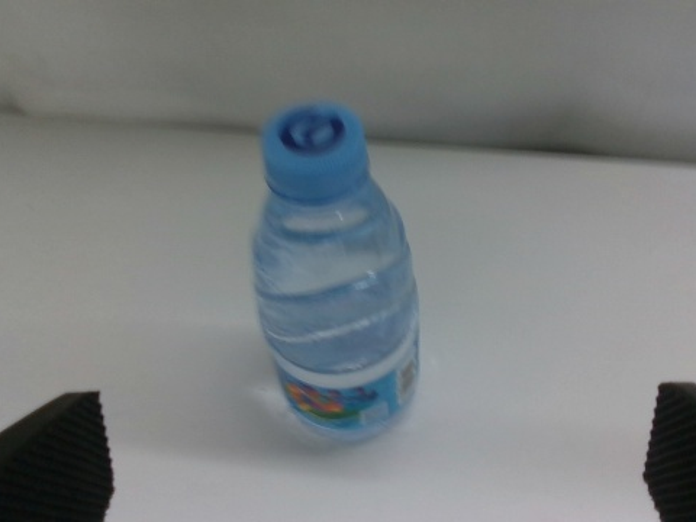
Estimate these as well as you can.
* **farther target (point <647, 464>, point <561, 363>):** point <561, 363>
* **point <184, 205> depth estimate:** 40.3 cm
* **range to point <438, 171>:** 41.1 cm
* **point <257, 345> camera distance:** 33.5 cm
* **distance between point <257, 345> and point <184, 205>:** 11.7 cm
* **measured depth of point <10, 253>:** 38.4 cm
* **viewer distance to point <296, 92>:** 42.3 cm
